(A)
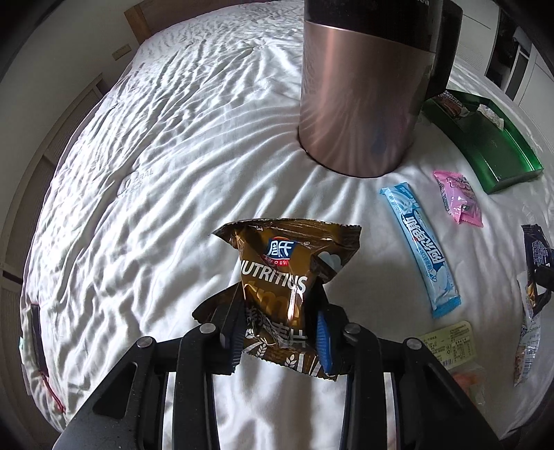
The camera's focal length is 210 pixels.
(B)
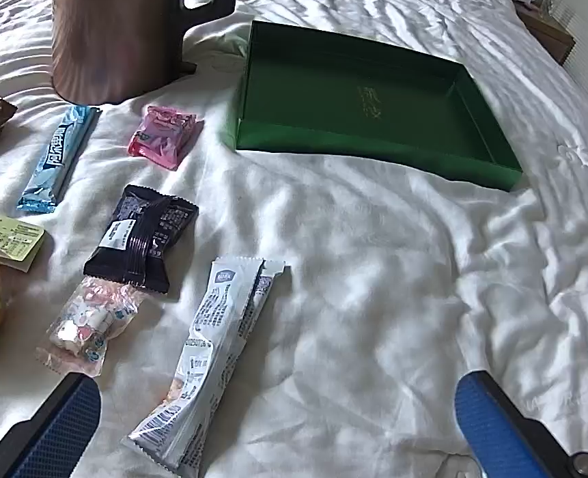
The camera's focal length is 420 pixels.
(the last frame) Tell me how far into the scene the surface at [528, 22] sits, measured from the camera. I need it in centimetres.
140.0 centimeters

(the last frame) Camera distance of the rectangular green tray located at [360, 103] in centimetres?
45.8 centimeters

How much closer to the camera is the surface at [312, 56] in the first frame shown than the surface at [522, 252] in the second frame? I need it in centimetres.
21.9 centimeters

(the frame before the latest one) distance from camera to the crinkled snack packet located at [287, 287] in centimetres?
9.5 centimeters

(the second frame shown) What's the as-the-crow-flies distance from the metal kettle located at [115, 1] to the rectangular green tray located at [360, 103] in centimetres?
28.5 centimeters

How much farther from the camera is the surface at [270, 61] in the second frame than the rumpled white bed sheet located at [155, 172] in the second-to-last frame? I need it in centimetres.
23.2 centimeters

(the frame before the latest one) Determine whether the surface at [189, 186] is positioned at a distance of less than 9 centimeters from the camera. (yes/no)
No

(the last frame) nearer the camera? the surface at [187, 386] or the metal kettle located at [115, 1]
The surface at [187, 386]

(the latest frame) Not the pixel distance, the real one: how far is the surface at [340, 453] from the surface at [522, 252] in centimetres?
26.1 centimeters

